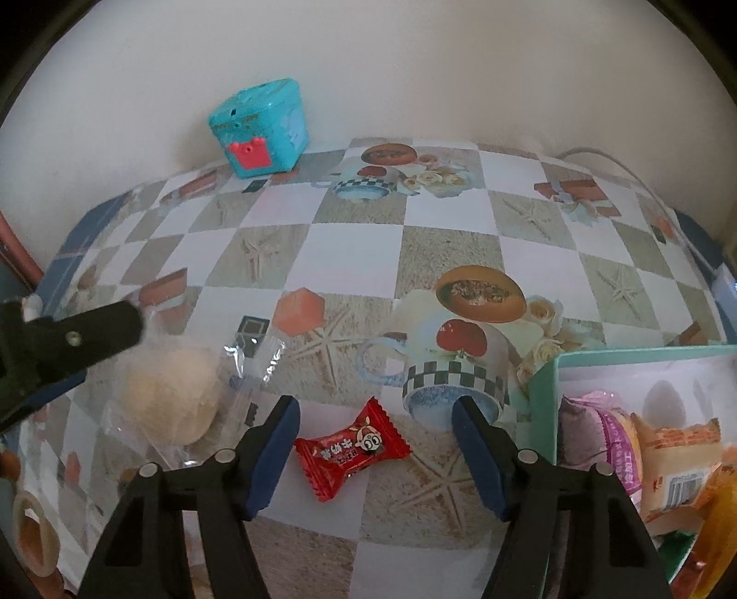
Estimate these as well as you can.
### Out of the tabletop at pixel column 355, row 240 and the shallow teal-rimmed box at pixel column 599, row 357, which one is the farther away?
the tabletop

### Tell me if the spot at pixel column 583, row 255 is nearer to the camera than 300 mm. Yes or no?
yes

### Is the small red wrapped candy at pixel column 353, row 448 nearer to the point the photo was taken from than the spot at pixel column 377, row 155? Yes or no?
yes

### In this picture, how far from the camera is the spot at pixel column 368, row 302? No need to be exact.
16 cm

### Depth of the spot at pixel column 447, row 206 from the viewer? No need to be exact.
19 cm

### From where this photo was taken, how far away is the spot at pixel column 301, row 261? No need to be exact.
18 cm

